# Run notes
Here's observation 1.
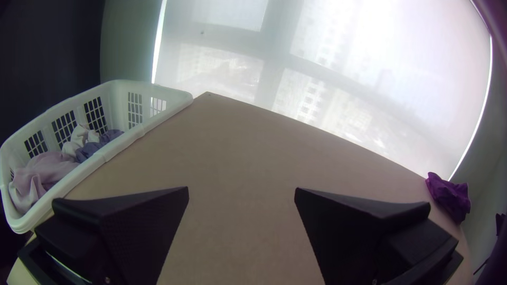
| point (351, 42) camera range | 21 in. |
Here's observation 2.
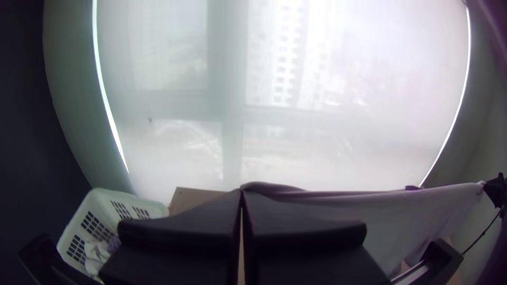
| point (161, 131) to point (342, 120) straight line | 30 in. |
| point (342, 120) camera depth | 26 in. |
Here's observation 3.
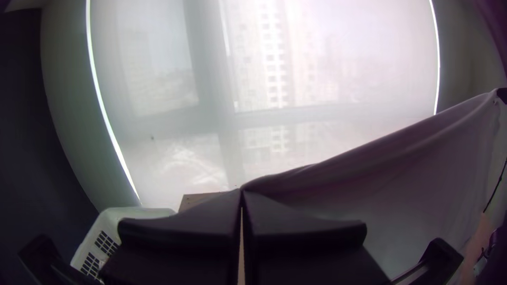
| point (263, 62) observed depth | 25 in. |
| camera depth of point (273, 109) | 29 in. |
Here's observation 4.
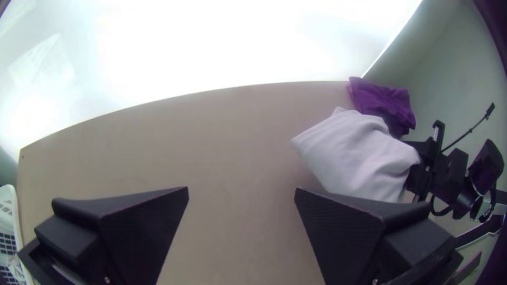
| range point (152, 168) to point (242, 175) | 6 in. |
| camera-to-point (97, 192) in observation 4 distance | 9 in. |
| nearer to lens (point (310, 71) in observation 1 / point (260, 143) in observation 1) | Point (260, 143) in observation 1. |
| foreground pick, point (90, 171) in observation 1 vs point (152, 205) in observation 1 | Point (152, 205) in observation 1. |
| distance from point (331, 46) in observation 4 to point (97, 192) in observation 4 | 35 in. |
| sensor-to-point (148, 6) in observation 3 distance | 20 in. |
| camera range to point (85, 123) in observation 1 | 18 in. |
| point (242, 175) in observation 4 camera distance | 12 in. |
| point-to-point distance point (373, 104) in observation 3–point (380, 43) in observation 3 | 12 in. |
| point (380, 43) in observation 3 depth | 22 in. |
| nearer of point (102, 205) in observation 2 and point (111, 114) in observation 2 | Point (102, 205) in observation 2. |
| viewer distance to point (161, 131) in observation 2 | 29 in. |
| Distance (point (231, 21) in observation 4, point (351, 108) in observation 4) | 17 in. |
